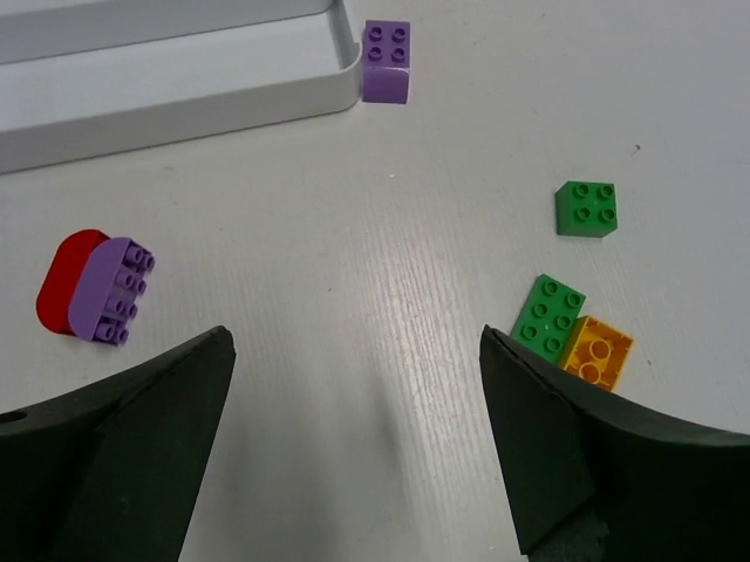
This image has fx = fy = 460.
Q: An arrow drawn on the photo from the green lego @ (543, 328) to the purple lego @ (110, 283) points which way horizontally, right or left?
a: right
b: left
A: b
Q: After a vertical flip of this frame, where would the white tray @ (87, 104) appear: left or right?
a: left
b: right
A: a
Q: Suppose the gripper grabbed at its current spot and missed the purple lego @ (110, 283); from the camera's view, was the miss to the right or left of the purple lego @ (110, 283)?
a: right
b: left
A: a
